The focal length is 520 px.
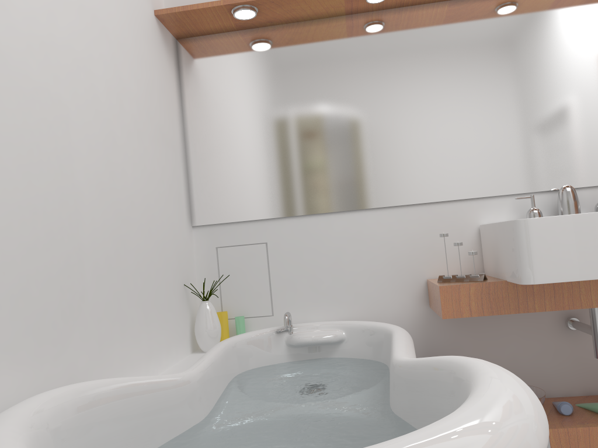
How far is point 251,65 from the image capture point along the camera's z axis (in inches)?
94.1

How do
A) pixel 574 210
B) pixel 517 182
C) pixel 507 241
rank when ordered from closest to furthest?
pixel 507 241
pixel 574 210
pixel 517 182

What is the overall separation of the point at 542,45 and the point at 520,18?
152 millimetres

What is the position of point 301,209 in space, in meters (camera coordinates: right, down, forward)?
(0.01, -0.06, 2.34)

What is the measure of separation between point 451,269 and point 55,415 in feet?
5.59

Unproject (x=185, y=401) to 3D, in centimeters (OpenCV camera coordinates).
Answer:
(-31, 48, 141)

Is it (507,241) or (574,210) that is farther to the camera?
(574,210)

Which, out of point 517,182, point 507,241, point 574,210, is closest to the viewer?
point 507,241

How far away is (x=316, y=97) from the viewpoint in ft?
7.70

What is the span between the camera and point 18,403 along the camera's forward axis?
97 centimetres

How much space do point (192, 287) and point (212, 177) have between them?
51cm

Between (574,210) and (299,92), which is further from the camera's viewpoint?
(299,92)

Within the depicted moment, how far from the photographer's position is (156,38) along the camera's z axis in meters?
2.17

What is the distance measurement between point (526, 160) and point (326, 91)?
3.03 ft

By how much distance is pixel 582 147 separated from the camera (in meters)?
2.20

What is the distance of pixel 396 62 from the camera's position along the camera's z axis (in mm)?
2310

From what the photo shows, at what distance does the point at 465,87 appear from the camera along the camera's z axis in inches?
89.4

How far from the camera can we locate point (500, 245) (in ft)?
6.33

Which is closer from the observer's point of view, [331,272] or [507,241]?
[507,241]

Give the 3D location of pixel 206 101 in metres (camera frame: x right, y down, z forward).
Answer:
(-0.43, -0.57, 2.41)

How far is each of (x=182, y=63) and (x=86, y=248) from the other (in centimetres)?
127

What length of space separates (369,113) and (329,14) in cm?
48

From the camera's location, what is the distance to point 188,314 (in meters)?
2.24
